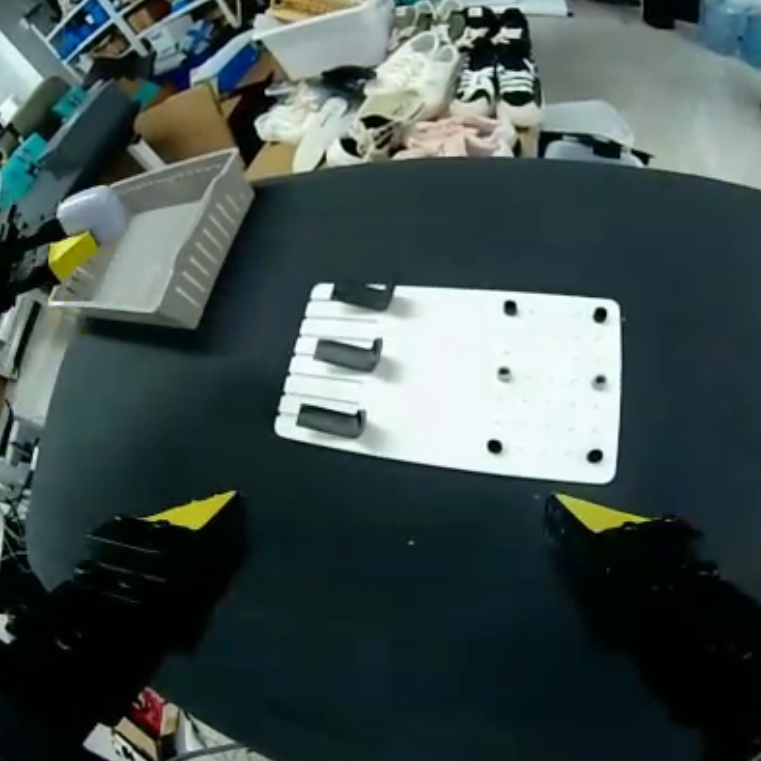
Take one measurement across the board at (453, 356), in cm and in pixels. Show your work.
True size ≈ 15.9 cm
Endpoints: (444, 466), (459, 288)
Size in the image = sqrt((459 - 444)^2 + (466 - 288)^2) = 179 px
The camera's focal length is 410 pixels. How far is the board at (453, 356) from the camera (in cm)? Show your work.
Distance = focal length * true size / size in the image = 410 * 15.9 / 179 = 36.4 cm
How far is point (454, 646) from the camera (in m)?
0.263
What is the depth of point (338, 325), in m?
0.391
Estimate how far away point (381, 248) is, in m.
0.422
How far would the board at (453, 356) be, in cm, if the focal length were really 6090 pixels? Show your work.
Distance = focal length * true size / size in the image = 6090 * 15.9 / 179 = 541.0 cm
